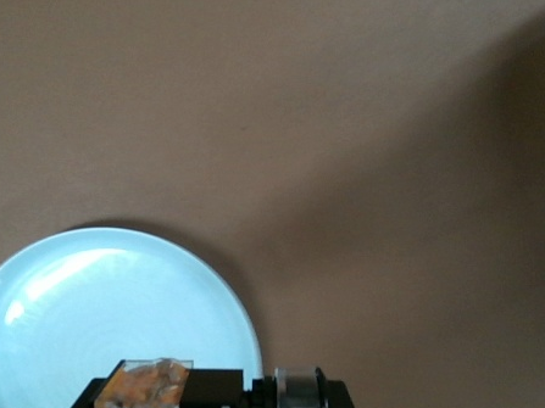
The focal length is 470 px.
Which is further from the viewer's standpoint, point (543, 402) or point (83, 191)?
point (543, 402)

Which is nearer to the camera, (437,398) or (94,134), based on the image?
(94,134)

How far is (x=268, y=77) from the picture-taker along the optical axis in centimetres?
28.9

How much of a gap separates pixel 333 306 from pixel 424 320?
0.201 feet

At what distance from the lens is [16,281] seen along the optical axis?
272mm

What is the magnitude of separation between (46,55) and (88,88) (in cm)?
3.0

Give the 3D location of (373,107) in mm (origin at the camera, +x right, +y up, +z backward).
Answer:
(61, 58, -295)

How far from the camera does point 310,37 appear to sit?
11.38 inches

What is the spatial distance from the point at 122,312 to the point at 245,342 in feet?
0.256

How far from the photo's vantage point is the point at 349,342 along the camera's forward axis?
30.6 centimetres

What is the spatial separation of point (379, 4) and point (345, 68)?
42mm

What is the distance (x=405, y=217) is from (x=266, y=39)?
13.8 cm

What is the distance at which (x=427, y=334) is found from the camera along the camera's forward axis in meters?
0.310

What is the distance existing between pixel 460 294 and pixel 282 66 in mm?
184

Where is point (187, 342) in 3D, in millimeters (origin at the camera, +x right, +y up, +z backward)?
(-53, -87, -287)

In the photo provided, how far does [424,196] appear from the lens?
0.302 metres

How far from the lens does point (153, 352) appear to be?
287 mm

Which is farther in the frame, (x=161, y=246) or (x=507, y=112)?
(x=507, y=112)

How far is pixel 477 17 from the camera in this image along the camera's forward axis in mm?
297

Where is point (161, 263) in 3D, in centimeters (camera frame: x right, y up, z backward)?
(-6.7, -3.6, -27.9)

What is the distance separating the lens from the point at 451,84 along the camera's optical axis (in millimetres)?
298
